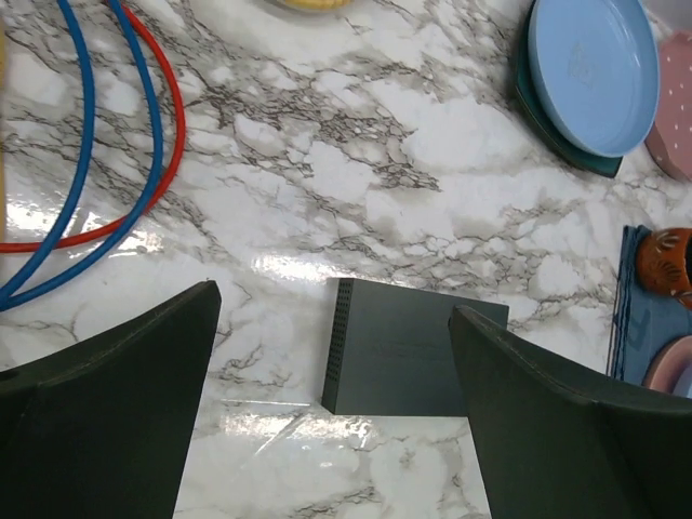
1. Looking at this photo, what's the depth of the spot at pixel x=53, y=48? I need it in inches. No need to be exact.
10 in.
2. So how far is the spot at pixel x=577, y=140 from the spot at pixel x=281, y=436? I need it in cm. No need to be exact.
38 cm.
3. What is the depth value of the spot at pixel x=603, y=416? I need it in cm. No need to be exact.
6 cm.
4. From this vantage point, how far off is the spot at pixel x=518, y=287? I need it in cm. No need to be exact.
42 cm.
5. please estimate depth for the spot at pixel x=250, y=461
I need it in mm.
298 mm.
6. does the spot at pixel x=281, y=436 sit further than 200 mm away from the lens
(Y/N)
Y.
